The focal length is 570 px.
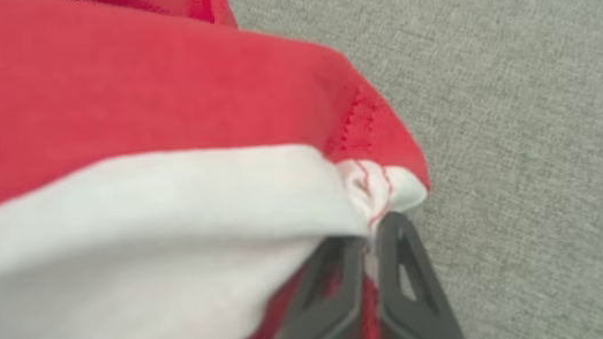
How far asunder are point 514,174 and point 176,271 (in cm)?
9.1

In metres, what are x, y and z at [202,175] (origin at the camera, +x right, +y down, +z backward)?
(-0.014, 0.001, -0.084)

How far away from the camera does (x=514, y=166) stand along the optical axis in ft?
0.459

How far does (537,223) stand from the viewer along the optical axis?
0.130 m

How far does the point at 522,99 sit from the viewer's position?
154 mm

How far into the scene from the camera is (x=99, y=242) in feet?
0.249

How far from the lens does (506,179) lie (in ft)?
0.451

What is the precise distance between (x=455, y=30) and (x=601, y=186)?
63 mm

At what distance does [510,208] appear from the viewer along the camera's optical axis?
13.3 centimetres

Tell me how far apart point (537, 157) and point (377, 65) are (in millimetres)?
50

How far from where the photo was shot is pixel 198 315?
84mm

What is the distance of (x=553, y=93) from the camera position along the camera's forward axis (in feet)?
0.514

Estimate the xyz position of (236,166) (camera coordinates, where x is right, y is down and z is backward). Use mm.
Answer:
(-10, 0, -88)

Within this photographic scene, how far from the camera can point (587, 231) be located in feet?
0.425

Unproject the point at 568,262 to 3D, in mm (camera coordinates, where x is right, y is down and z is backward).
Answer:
(61, 21, -125)

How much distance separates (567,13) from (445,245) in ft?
0.337
